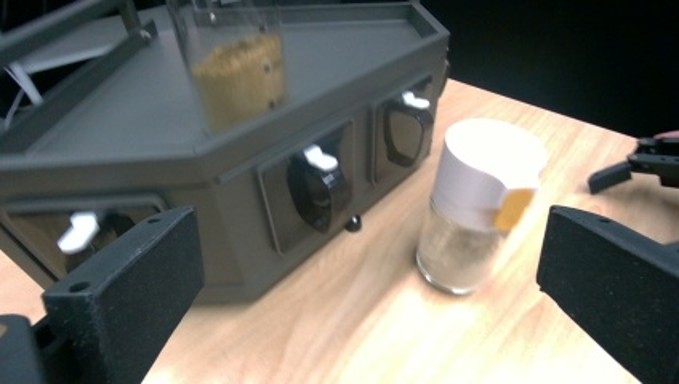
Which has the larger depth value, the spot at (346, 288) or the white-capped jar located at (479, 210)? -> the spot at (346, 288)
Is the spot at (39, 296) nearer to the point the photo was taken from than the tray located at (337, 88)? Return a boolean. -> false
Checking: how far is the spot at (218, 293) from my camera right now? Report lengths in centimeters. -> approx. 23.0 centimeters
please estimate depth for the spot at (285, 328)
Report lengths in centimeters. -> approx. 23.8 centimeters
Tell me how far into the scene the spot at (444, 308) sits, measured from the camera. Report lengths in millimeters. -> approx. 253 millimeters
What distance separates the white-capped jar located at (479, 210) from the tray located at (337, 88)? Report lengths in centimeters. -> approx. 10.9 centimeters
